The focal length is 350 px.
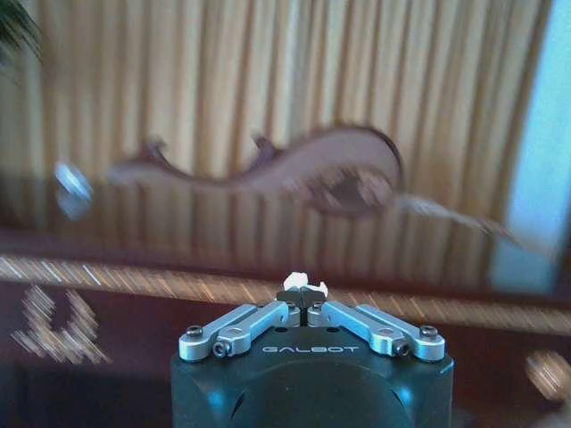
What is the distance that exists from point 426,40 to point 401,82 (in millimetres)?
306

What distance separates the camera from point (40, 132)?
2.439 meters

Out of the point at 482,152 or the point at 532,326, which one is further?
the point at 482,152

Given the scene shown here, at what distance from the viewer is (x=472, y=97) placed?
2358 mm

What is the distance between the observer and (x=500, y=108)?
241.1cm

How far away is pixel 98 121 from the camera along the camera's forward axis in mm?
2436

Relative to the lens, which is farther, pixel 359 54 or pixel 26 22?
pixel 359 54

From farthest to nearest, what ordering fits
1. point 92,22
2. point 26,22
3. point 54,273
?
point 92,22
point 26,22
point 54,273

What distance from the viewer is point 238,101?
2.400m

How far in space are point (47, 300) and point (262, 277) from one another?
0.774ft

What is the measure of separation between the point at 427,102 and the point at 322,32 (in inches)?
34.17

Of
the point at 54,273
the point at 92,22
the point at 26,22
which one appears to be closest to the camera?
the point at 54,273

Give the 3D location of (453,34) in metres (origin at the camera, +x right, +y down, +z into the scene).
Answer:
(1.156, -1.221, 2.324)

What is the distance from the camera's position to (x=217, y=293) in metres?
0.362

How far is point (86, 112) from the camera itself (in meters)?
2.422

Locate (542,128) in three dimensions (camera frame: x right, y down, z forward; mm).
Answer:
(1427, -478, 1896)

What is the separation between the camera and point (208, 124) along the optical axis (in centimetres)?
244.2

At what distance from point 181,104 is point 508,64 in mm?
2249

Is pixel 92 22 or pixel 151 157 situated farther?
pixel 92 22

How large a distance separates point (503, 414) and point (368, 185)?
1.343 m

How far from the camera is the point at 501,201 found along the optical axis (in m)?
2.530

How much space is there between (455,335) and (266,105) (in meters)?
2.229

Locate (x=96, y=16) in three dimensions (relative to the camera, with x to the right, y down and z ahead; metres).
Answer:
(-1.224, -1.324, 2.293)
